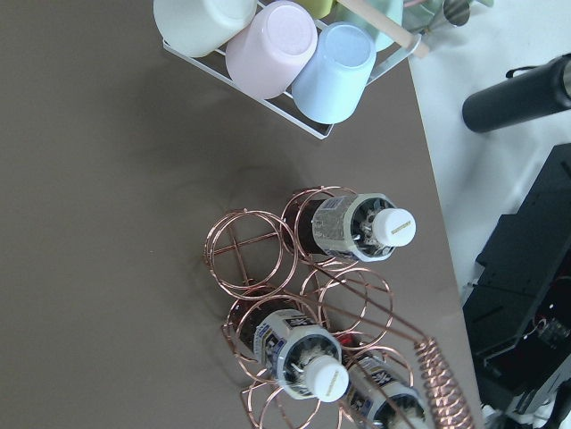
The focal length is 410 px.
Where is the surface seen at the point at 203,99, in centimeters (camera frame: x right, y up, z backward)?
(-10.0, 14.2, -50.5)

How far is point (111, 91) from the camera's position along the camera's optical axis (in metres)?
0.476

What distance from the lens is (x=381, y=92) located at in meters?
0.570

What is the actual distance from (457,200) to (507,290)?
0.171 metres

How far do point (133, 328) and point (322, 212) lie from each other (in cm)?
26.0

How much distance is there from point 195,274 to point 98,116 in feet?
0.699

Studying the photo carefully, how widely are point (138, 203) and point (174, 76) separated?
0.157 metres

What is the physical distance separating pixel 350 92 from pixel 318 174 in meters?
0.152

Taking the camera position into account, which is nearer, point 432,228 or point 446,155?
point 432,228

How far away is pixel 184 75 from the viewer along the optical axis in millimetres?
499

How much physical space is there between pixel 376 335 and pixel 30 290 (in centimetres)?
42.5

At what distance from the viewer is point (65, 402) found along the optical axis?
459 mm

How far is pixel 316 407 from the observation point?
1.770ft

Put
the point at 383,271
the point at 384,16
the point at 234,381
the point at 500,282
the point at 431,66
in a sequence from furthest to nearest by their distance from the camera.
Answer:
the point at 431,66 > the point at 500,282 > the point at 383,271 > the point at 234,381 > the point at 384,16

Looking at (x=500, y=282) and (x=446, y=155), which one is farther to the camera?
(x=446, y=155)

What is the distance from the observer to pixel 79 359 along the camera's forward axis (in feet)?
1.522

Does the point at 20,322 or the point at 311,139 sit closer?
the point at 20,322

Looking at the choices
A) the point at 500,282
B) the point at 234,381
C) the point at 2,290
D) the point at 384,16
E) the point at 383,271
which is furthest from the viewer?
the point at 500,282

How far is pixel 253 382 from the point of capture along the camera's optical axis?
0.515m

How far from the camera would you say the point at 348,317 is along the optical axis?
55.5 centimetres

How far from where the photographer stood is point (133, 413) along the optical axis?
47.9 cm

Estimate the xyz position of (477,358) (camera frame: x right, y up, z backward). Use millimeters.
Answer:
(280, -207, -606)

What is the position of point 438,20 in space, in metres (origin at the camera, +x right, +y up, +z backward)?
(0.224, 0.289, -0.608)
